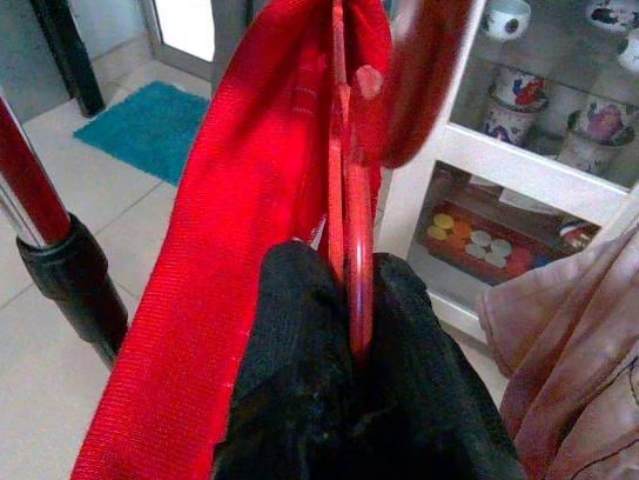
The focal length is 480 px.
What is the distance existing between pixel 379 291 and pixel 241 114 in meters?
0.087

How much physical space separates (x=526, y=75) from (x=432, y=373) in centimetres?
64.4

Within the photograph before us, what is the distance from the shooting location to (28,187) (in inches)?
6.98

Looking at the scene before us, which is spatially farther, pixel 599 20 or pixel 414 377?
pixel 599 20

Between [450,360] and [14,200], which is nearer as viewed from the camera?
[450,360]

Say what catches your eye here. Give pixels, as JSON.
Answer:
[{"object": "red plastic hanger", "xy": [350, 247]}]

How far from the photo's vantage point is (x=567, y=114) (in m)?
0.626

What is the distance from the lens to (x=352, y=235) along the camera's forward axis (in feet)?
0.266

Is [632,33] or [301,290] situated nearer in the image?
[301,290]

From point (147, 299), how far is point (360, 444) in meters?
0.070

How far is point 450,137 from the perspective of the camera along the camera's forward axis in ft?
2.127

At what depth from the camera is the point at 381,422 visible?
6.2 centimetres

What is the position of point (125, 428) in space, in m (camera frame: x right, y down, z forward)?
(-0.040, 0.039, 0.098)

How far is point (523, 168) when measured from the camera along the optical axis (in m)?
0.636

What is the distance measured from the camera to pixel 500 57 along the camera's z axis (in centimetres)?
58.9

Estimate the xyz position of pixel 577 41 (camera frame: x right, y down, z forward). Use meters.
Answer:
(0.308, -0.236, 0.572)

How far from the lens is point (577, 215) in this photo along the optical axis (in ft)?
2.118
